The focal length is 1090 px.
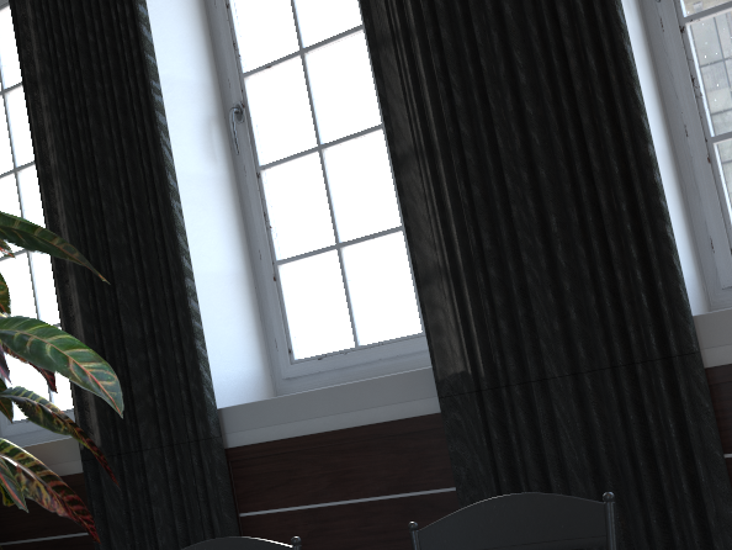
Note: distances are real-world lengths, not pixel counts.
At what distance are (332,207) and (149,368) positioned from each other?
0.81 meters

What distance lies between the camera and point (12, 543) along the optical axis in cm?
411

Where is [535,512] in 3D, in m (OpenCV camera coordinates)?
(0.29, 0.41, 1.89)

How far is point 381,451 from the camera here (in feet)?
10.5

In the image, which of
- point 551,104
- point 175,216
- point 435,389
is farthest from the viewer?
point 175,216

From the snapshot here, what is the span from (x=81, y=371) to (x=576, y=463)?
1.46 metres

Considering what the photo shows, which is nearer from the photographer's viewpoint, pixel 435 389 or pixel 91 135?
pixel 435 389

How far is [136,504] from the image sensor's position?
3649mm

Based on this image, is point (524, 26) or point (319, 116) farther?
point (319, 116)

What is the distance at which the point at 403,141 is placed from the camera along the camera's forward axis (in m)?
3.09

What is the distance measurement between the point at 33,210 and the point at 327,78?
5.11ft

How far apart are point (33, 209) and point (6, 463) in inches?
57.1

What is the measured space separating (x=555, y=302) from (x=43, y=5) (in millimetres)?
2180

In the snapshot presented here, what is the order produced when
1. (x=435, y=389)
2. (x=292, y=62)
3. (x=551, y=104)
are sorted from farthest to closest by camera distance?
(x=292, y=62) > (x=435, y=389) > (x=551, y=104)

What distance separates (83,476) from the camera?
153 inches

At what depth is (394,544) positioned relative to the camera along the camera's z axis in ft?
10.5

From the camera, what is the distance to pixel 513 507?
192 centimetres

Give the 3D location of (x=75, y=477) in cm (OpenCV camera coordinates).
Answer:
(-105, 73, 391)

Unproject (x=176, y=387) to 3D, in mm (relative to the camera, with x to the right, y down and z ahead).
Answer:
(-619, 369, 3555)

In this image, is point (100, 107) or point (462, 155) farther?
point (100, 107)

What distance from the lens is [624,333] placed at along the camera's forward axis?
2.77 metres

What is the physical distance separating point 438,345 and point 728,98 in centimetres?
105

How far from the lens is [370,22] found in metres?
3.12
